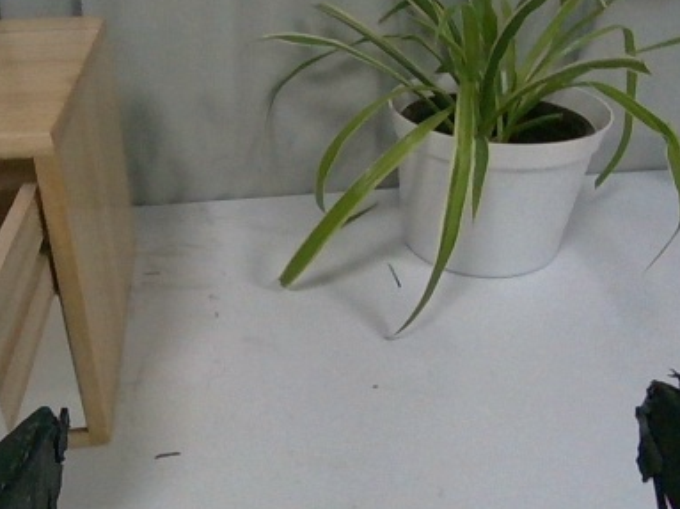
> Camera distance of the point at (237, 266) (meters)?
0.630 meters, roughly.
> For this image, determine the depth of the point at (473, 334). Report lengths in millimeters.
That's 564 millimeters.
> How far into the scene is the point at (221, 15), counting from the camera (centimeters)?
It's 61.9 centimeters away.
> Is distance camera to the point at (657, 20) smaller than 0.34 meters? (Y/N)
N
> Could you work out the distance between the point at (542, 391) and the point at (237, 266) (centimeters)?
They're about 27.5 centimeters apart.
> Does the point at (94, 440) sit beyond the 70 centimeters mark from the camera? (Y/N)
N
